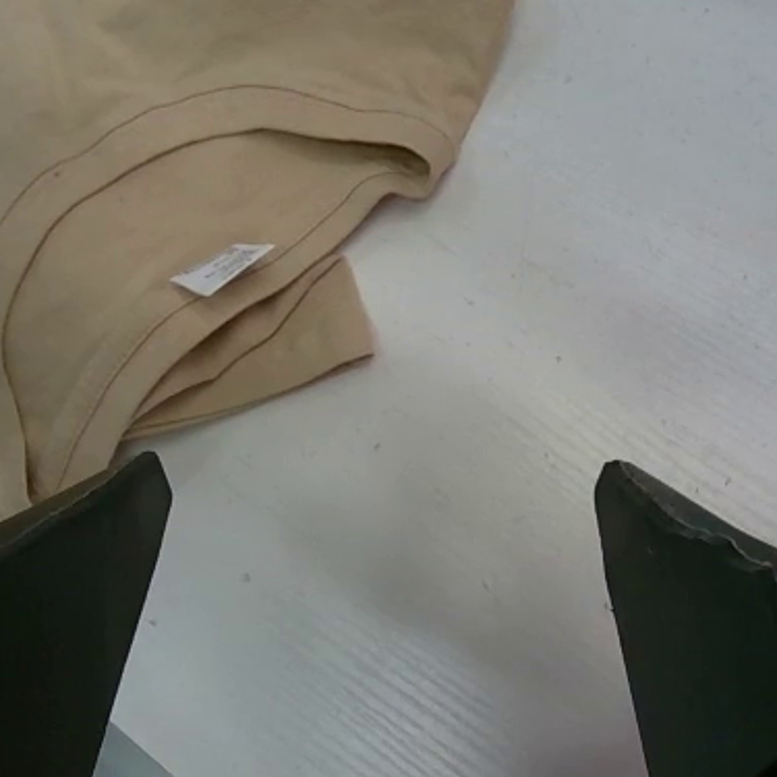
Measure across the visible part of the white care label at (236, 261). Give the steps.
True size ≈ 3.5 cm
Opposite edges: (187, 289), (269, 244)
Size in the image = √((269 − 187)² + (289 − 244)²) = 94 px
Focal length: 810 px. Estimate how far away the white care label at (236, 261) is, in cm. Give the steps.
Depth = focal length × true size ÷ size in the image = 810 × 3.5 ÷ 94 = 30.2 cm
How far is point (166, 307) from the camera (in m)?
0.289
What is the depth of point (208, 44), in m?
0.333
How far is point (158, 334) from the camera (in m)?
0.284
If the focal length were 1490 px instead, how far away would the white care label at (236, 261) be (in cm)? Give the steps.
Depth = focal length × true size ÷ size in the image = 1490 × 3.5 ÷ 94 = 55.5 cm
